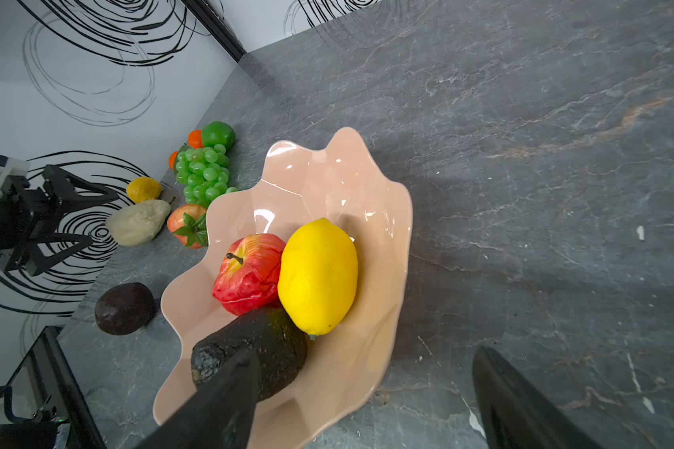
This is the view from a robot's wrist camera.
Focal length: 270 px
Query: After releasing the dark round fruit near (x=124, y=309), which way in the camera image should the wrist move to get to the streaked red plastic apple, right or left?
Result: right
Query: If you removed whichever of the dark round fruit near (x=124, y=309) or the glossy yellow lemon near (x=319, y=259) is further right in the image, which would remain?
Result: the dark round fruit
